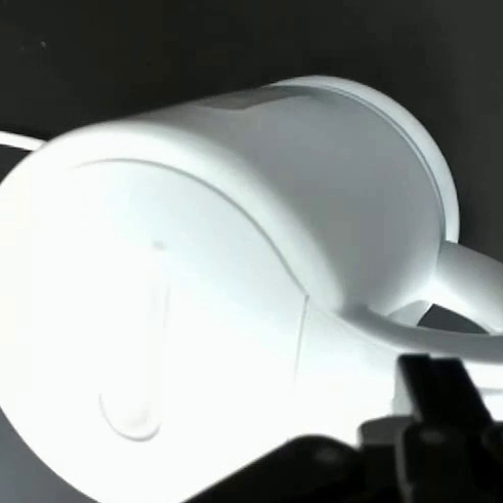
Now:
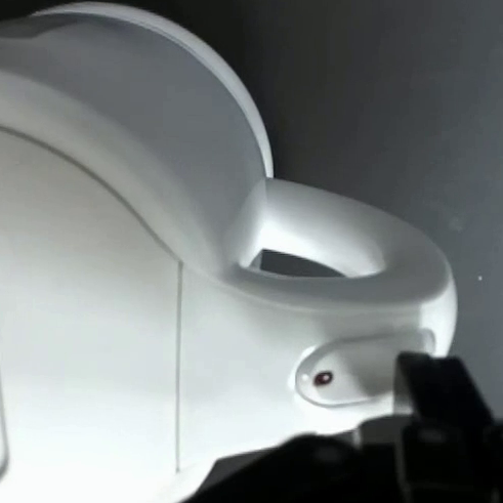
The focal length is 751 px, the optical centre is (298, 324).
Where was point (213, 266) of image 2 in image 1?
[333, 303]
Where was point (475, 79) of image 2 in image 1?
out of view
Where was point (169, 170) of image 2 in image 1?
[313, 223]
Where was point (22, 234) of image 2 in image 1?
[195, 257]
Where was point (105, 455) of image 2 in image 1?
[231, 440]
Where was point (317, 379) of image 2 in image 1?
hidden
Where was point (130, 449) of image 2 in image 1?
[251, 440]
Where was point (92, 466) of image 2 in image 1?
[221, 448]
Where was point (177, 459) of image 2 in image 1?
hidden
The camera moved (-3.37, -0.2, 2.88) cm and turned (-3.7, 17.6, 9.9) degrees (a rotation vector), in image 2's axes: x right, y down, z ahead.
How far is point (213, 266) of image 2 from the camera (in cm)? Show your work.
Match in image 1: (333, 303)
Lens distortion: small
Corrected for the turn = (333, 303) rotated by (3.7, -17.6, -9.9) degrees = (90, 267)
Parallax in x = 90 - 213 = -123 px
Pixels from centre = 90 - 298 = -208 px
Depth = (focal length × move right - pixels from centre × move ahead) / parallax = (751 × (-3.37) - (-208) × 2.88) / (-123) = (-2530.87 - (-599.04)) / (-123) = -1931.83 / (-123) = 15.7 cm
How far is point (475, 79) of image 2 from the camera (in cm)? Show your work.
Match in image 1: out of view, so can't triangulate
Depth ≈ 31.1 cm
